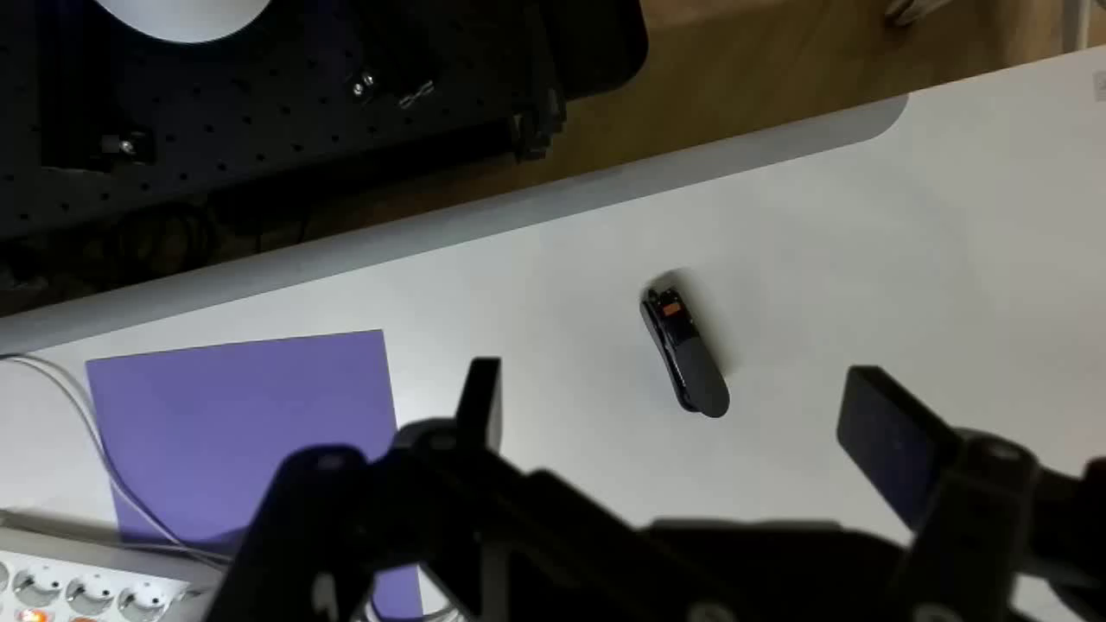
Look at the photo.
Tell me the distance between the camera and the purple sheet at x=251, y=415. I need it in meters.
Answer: Depth: 0.587 m.
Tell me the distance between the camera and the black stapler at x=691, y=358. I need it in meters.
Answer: Depth: 0.587 m.
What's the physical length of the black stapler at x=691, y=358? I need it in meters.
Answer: My estimate is 0.143 m.
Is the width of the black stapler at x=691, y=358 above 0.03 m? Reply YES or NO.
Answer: YES
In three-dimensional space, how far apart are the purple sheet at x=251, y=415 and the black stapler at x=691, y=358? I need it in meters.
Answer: Just about 0.412 m.
